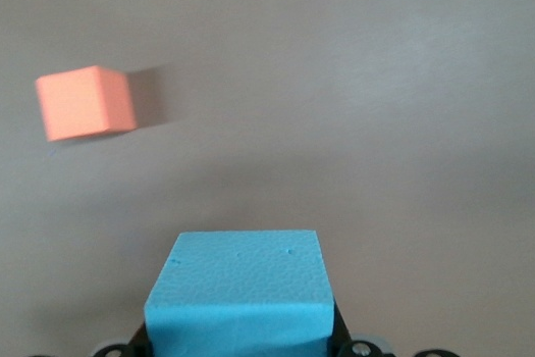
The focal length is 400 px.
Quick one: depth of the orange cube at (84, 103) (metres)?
About 0.364 metres

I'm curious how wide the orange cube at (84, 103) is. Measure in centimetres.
About 6.1 centimetres

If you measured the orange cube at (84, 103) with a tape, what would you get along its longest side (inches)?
About 3.4 inches

